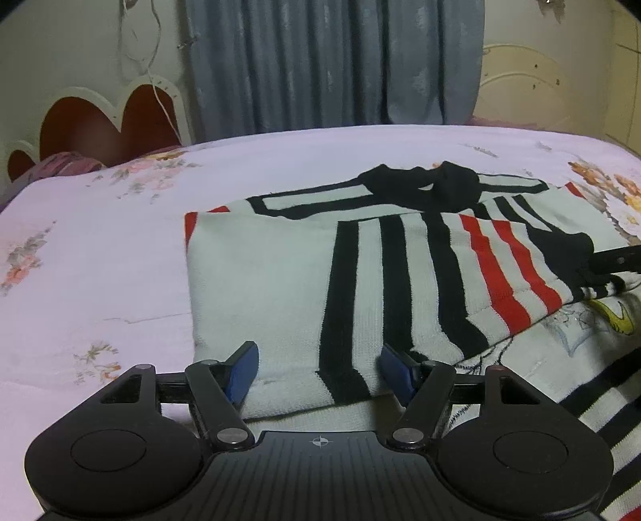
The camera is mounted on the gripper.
1. Depth of the red heart-shaped headboard at x=104, y=120 from the viewer?
[1] 1.110 m
[2] 0.377 m
[3] 0.775 m
[4] 0.541 m
[1] 1.110 m
2. Now determine: the grey curtain at x=333, y=64 or the small white knit sweater at x=281, y=281, which is farther from the camera?
[1] the grey curtain
[2] the small white knit sweater
[1] the grey curtain
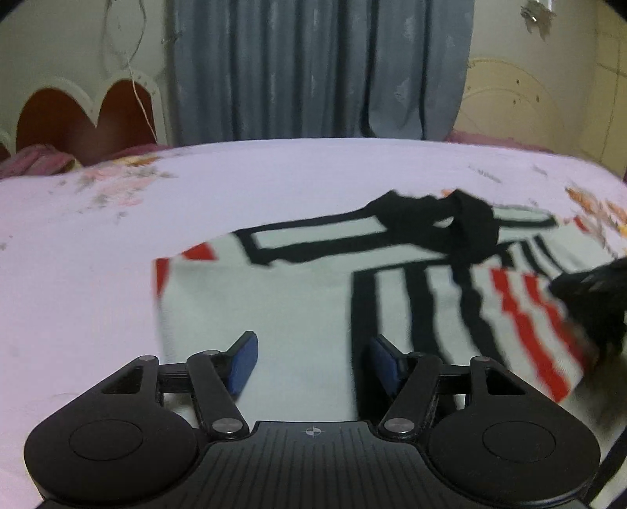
3. Depth of the black collar at x=443, y=223 from the viewer?
[1] 0.105 m
[2] 0.069 m
[3] 0.242 m
[4] 0.159 m
[3] 0.242 m
4. Now determine: the small white sweater at x=294, y=305 or point x=370, y=344, which is farther from the camera?
[1] point x=370, y=344
[2] the small white sweater at x=294, y=305
[2] the small white sweater at x=294, y=305
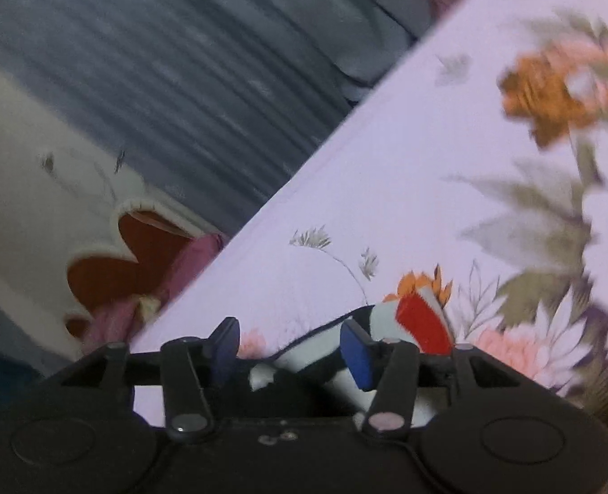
5. Depth of the dark red headboard at x=131, y=262 from the viewer?
[1] 0.817 m
[2] 1.676 m
[2] 1.676 m
6. Now determine: point x=409, y=111 or point x=250, y=15, which is farther from the camera?
[1] point x=250, y=15
[2] point x=409, y=111
[1] point x=250, y=15
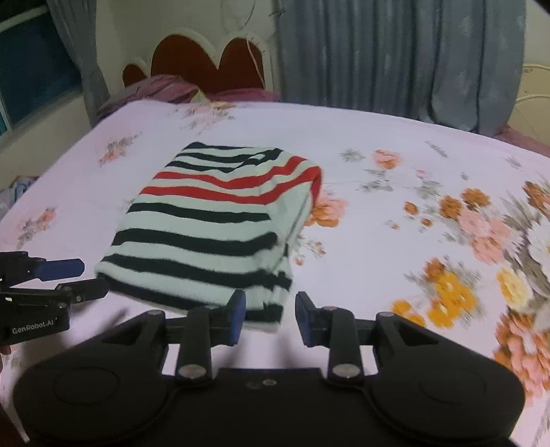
7. Depth of the pale pink floral bedsheet at x=399, y=214 from the viewer?
[1] 0.766 m
[2] 0.484 m
[3] 0.306 m
[4] 1.211 m
[3] 0.306 m
8. Now determine: point x=467, y=345 or point x=101, y=392, which is farther from the camera?
[1] point x=467, y=345
[2] point x=101, y=392
[1] point x=467, y=345
